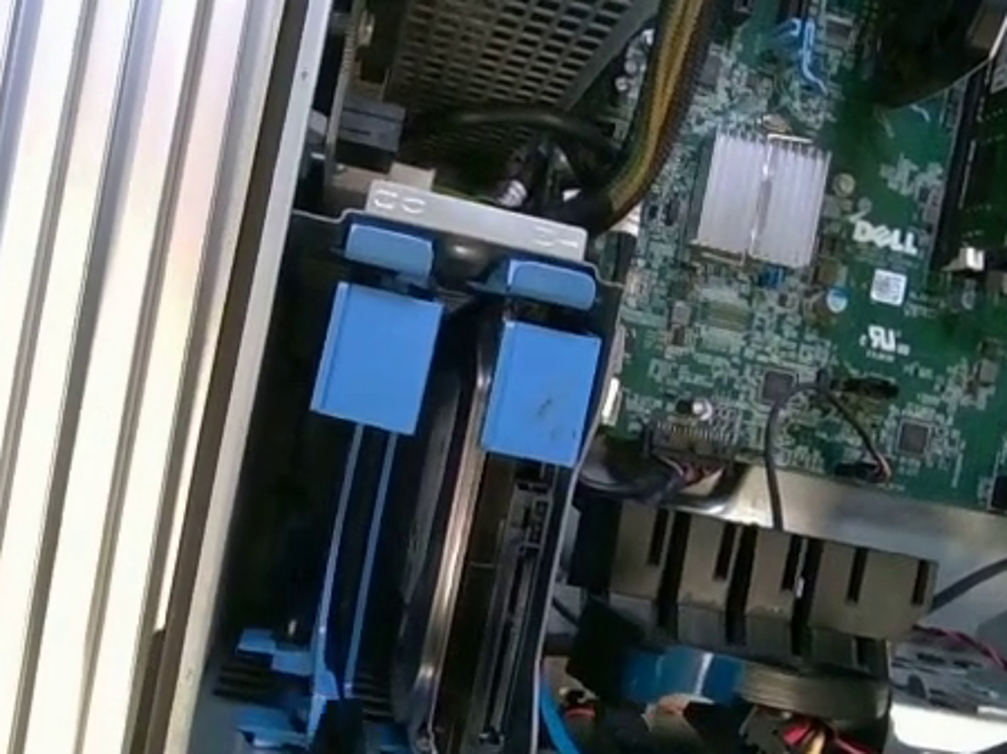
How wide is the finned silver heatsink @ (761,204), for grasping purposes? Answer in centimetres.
4.5 centimetres

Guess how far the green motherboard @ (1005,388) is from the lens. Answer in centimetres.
33.7 centimetres

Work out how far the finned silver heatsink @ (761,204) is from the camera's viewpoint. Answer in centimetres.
31.4 centimetres

